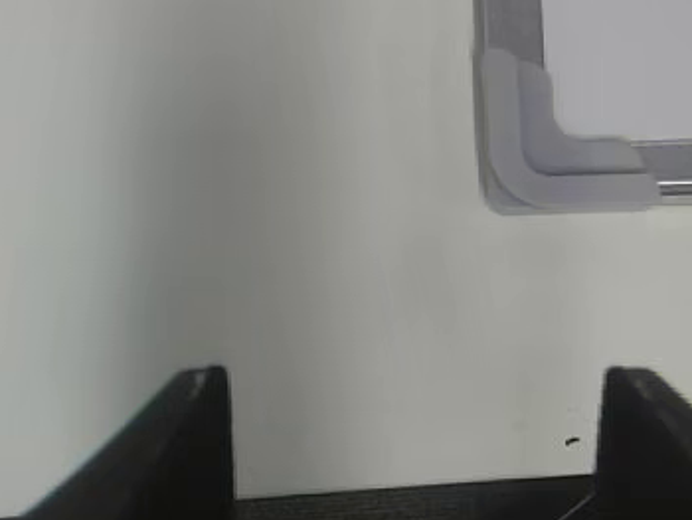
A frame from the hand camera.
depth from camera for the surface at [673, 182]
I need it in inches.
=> It's 11.0 in away.
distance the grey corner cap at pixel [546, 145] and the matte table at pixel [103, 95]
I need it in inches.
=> 5.4 in or so.
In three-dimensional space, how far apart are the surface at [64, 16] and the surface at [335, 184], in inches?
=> roughly 4.0 in
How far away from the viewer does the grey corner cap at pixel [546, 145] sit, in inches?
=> I'd estimate 11.1 in.
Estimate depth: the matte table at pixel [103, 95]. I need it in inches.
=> Approximately 11.8 in.
